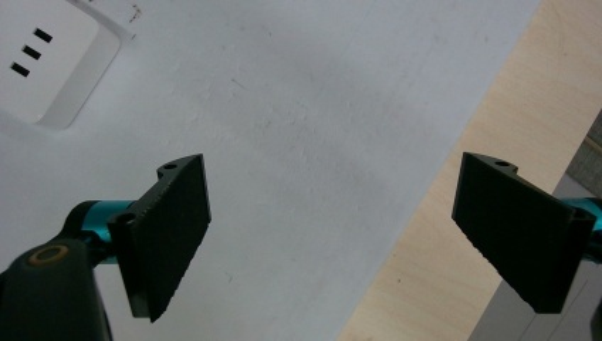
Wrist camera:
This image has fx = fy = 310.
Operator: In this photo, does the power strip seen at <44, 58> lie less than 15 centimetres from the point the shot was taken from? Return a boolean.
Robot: false
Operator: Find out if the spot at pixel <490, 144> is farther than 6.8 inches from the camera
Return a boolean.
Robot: true
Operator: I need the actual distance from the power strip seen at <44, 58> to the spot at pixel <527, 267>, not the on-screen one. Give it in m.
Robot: 0.287
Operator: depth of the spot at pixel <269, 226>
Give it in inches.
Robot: 9.9
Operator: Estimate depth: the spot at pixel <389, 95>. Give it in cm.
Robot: 25.8
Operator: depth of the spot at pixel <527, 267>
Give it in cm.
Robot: 7.7
